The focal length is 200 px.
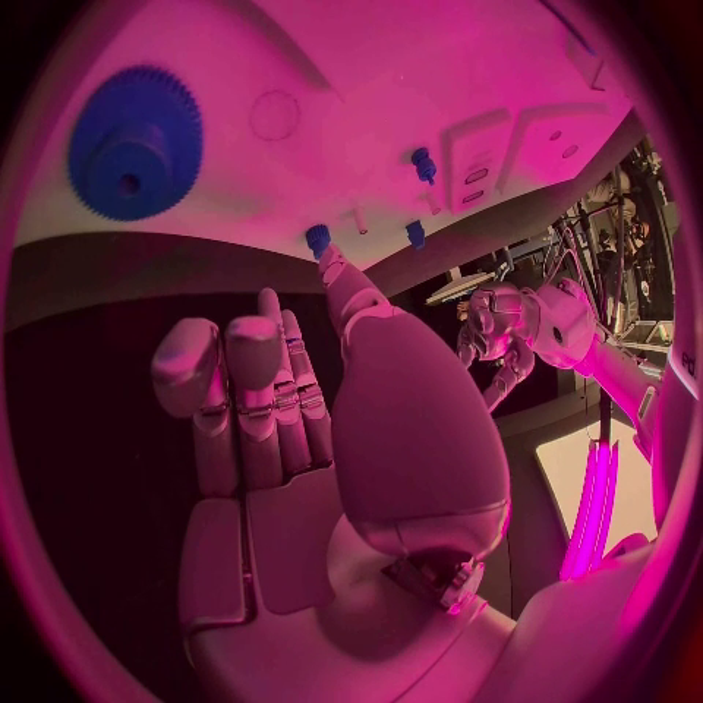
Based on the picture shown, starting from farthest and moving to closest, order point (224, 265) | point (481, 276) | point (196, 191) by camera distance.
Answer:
point (481, 276)
point (224, 265)
point (196, 191)

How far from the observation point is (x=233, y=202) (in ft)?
0.315

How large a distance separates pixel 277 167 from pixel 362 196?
7.5 cm

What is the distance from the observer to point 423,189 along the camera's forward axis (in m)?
0.149

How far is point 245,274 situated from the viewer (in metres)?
0.189

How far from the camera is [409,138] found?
91 mm

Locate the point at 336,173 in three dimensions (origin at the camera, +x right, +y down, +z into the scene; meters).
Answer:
(-0.007, -0.092, 0.108)

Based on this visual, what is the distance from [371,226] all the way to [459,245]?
264 millimetres

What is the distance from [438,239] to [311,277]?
0.212 m

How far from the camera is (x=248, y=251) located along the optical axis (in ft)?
0.508

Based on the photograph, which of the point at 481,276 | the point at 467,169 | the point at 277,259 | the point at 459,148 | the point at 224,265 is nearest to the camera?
the point at 459,148

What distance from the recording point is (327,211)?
0.144 m

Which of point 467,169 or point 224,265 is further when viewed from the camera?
point 224,265

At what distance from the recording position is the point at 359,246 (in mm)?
226

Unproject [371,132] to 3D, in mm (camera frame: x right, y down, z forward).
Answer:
(14, -96, 83)

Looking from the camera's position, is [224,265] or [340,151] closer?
[340,151]

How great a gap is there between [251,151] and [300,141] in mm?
26

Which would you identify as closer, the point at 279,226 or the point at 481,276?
the point at 279,226

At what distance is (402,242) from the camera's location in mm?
254

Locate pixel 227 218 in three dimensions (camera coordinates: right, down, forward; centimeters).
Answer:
(-7.9, -7.0, 10.6)

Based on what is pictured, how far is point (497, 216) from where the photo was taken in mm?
234

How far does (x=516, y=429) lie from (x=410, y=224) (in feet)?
9.457

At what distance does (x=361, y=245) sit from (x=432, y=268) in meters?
0.329
